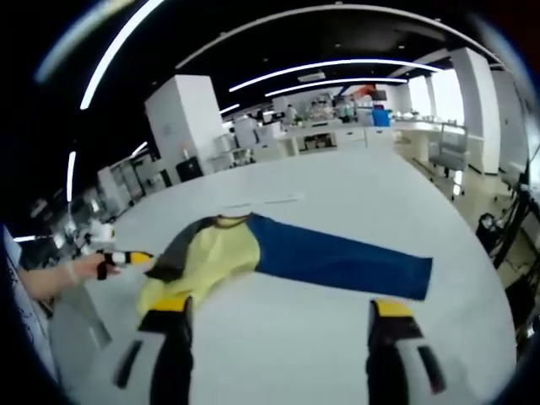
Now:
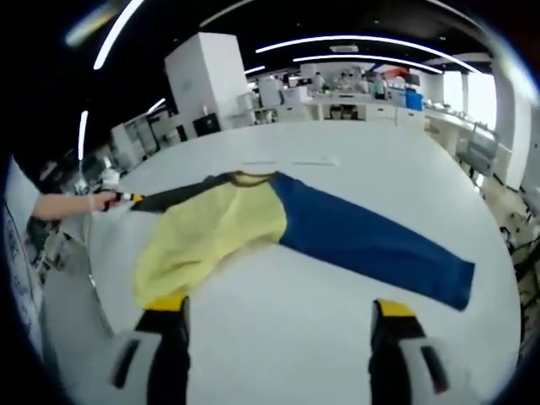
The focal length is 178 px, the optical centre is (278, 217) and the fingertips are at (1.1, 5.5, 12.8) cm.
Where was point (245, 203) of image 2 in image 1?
[226, 242]
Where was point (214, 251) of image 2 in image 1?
[204, 281]
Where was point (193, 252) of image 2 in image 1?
[187, 283]
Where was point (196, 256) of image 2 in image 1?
[189, 286]
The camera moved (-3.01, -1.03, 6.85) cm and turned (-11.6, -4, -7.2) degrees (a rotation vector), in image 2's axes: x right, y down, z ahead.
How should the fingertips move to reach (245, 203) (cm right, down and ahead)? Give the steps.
Same point in image 1: (226, 242)
Lens distortion: small
With the camera's turn undone = (226, 242) rotated by (11.6, 4, 7.2) degrees = (239, 200)
Shift in x = 239 − 245 = -6 px, too small to triangulate
Estimated depth ≈ 36.2 cm
Right of the camera ≈ -6.9 cm
Down from the camera ≈ -2.8 cm
From the fingertips = (right, down, depth) − fingertips = (-6.9, -2.8, 36.2) − (1.1, 5.5, 12.8) = (-8.0, -8.3, 23.4) cm
Is that point where the fingertips would close? no
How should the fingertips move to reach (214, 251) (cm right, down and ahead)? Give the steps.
Same point in image 1: (204, 281)
Lens distortion: too large to triangulate
Estimated depth ≈ 24.4 cm
Right of the camera ≈ -9.3 cm
Down from the camera ≈ 5.0 cm
From the fingertips = (right, down, depth) − fingertips = (-9.3, 5.0, 24.4) − (1.1, 5.5, 12.8) = (-10.4, -0.5, 11.6) cm
Is that point where the fingertips would close? no
